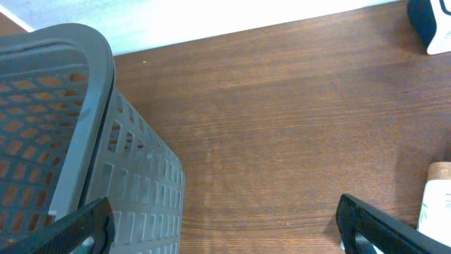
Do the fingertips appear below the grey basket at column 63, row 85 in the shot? yes
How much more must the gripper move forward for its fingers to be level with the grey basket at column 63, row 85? 16.6 centimetres
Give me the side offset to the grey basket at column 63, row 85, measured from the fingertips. 17.3 centimetres to the left
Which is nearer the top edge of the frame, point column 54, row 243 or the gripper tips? the gripper tips
